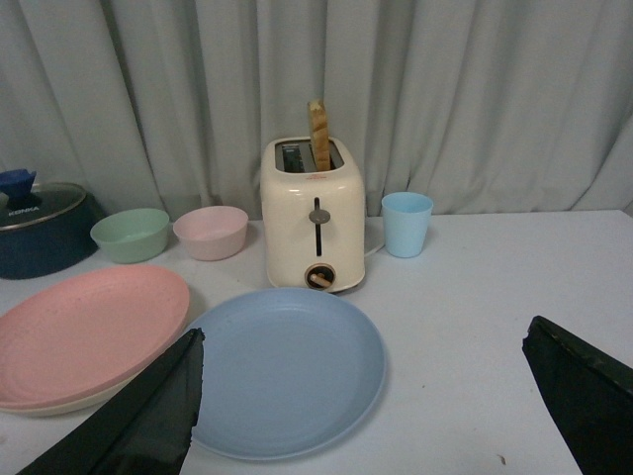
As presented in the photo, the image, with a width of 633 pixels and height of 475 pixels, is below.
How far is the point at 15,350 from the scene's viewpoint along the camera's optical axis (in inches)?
17.83

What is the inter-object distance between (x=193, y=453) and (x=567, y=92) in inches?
27.39

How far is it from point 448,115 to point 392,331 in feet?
1.16

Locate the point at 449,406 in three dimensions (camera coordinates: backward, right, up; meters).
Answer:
(-0.387, 0.131, -0.162)

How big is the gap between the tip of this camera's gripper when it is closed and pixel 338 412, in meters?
0.31

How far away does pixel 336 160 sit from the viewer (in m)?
0.53

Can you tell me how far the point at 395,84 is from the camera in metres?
0.60

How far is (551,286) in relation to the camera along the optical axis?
54.7 centimetres

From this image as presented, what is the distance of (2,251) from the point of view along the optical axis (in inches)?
22.03

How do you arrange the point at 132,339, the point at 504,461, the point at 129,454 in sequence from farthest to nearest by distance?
the point at 132,339 > the point at 504,461 > the point at 129,454

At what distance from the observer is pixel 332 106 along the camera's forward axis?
0.60 meters

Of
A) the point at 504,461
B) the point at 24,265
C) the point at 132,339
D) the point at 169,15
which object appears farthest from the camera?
the point at 24,265

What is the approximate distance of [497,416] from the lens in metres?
0.38

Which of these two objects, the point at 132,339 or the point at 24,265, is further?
the point at 24,265

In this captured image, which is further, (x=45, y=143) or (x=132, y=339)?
(x=45, y=143)

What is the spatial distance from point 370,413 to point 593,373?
1.100 ft

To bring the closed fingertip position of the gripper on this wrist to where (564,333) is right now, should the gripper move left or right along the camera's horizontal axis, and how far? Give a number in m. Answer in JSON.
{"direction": "right", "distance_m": 0.048}

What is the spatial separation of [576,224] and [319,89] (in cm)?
50.9

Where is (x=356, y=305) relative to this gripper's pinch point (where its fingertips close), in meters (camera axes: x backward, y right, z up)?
(-0.420, 0.044, -0.061)

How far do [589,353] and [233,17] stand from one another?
0.58m

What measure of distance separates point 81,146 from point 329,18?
1.431 ft

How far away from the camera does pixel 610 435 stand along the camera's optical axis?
0.245ft

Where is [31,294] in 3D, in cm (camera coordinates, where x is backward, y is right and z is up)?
(-56.2, -41.2, -7.5)

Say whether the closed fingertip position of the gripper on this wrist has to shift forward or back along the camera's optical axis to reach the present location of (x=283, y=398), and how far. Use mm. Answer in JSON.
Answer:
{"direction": "forward", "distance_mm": 293}

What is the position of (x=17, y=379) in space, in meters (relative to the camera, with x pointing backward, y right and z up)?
(-0.418, -0.321, -0.147)

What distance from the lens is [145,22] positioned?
0.55 metres
